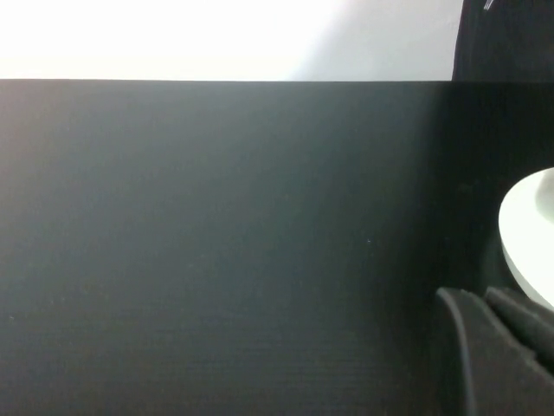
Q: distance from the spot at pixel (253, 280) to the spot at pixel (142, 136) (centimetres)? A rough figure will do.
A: Approximately 22 centimetres.
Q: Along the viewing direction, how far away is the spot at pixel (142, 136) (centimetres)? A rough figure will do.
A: Approximately 51 centimetres.
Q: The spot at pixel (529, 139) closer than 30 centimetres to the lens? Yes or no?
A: No.
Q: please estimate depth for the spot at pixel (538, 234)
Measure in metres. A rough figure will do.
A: Approximately 0.37 metres.
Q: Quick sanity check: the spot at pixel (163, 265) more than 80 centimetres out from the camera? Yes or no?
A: No.
